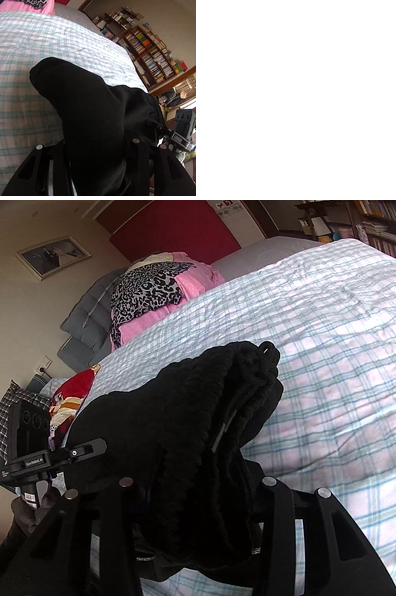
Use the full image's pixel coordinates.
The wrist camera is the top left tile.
From where this photo was taken, how far away is the black folded fleece pants near 96,114?
A: 1.6 inches B: 3.3 inches
-> B
Along the viewing direction, how far away is pixel 56,131?
A: 6.8 inches B: 12.3 inches C: 22.1 inches D: 3.8 inches
-> A
What margin of depth does pixel 165,102 have over pixel 122,152?
A: 124.1 inches B: 259.0 inches
-> A
Camera distance of pixel 106,21?
A: 479.2 inches B: 45.9 inches C: 100.3 inches D: 219.3 inches
-> C
From where this photo was taken, how far away is pixel 33,133?
A: 5.4 inches B: 3.2 inches C: 1.8 inches D: 1.1 inches
-> A
If you measured straight from pixel 165,102 to the black folded fleece pants near 96,114 with a ruler, what would you get?
A: 109.7 inches B: 71.0 inches C: 169.5 inches D: 261.8 inches
-> C
Which is farther from the spot the photo was taken from, pixel 68,71 or pixel 51,135?
A: pixel 51,135 B: pixel 68,71
-> A
